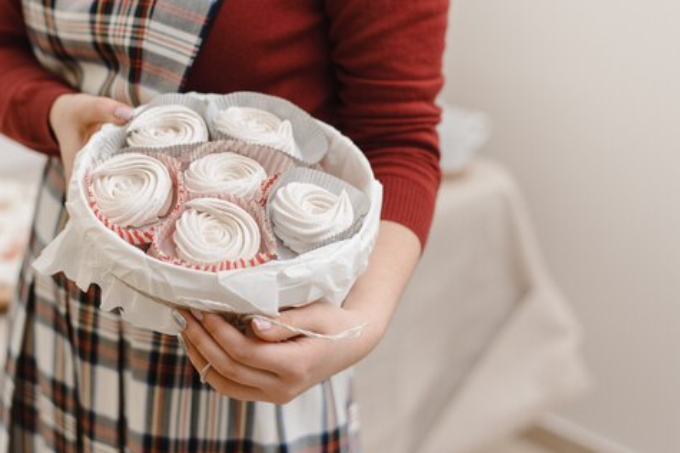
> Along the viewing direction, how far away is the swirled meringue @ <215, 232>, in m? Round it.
about 1.21 meters
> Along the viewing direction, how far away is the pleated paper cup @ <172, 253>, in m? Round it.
about 1.22 meters
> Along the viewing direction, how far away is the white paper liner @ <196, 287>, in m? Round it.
about 1.17 meters
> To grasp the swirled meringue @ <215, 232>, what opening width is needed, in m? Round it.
about 0.07 meters
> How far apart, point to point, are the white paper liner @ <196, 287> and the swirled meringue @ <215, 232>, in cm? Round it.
about 6 centimeters
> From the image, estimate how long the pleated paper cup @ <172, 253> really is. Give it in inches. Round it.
about 4 inches
